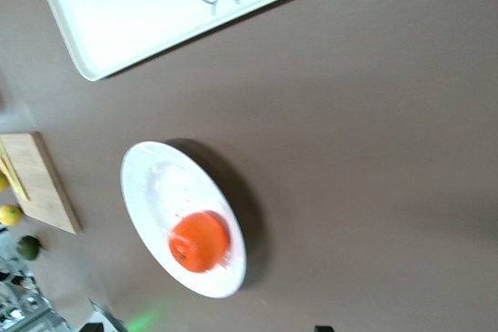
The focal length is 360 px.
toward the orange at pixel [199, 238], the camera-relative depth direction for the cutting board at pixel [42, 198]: closer
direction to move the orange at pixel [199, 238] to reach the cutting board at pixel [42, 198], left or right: left
